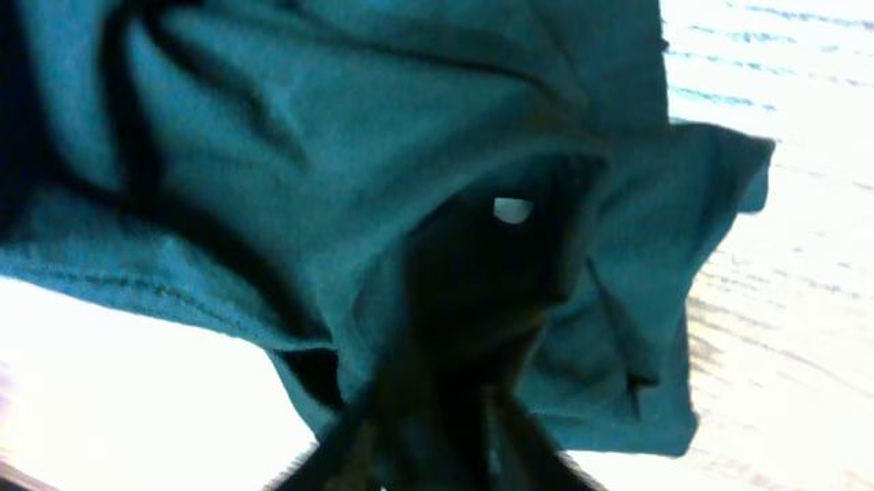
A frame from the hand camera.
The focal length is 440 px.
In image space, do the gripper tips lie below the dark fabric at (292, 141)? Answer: Yes.
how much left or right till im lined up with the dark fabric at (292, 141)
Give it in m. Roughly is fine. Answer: 0.05 m left.
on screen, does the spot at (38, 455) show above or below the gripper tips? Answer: Below.
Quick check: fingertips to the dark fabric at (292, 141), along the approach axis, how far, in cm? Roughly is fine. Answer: Roughly 7 cm.
